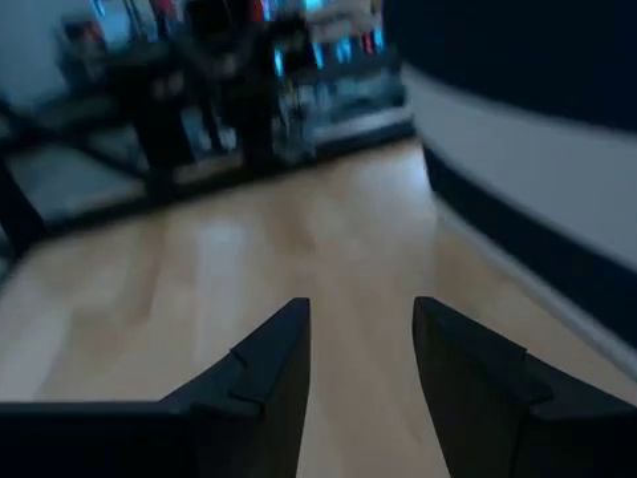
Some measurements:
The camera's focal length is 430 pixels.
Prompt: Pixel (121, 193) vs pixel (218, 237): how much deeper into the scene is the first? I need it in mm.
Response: 159 mm behind.

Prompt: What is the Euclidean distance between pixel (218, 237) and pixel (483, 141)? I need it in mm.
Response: Estimated: 337 mm.

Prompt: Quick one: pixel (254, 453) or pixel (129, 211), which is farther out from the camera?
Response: That would be pixel (129, 211).

